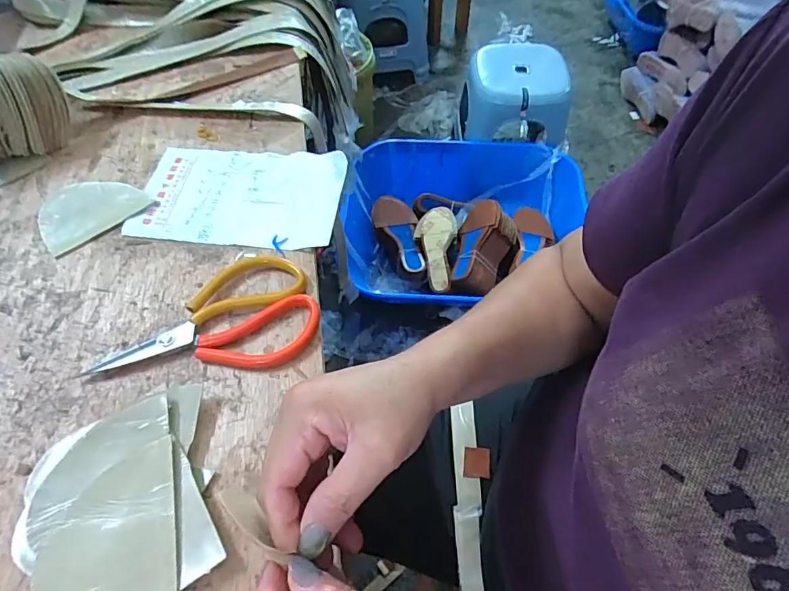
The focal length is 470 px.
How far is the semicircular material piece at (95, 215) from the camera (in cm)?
48.1
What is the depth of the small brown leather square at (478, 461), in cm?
46.0
